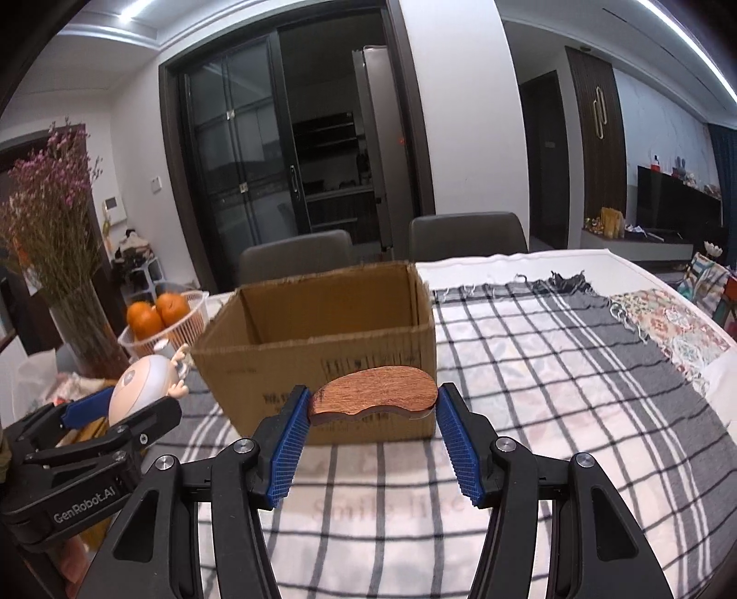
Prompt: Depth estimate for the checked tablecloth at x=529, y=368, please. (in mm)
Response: I'd say 350 mm.

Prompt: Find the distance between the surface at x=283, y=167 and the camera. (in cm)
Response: 143.5 cm or so.

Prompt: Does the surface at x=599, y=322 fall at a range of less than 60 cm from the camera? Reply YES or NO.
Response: YES

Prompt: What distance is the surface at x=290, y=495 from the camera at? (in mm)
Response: Roughly 245 mm.

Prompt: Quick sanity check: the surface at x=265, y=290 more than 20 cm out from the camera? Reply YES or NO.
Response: YES

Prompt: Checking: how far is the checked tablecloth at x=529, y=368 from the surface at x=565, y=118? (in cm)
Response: Around 306.8 cm.

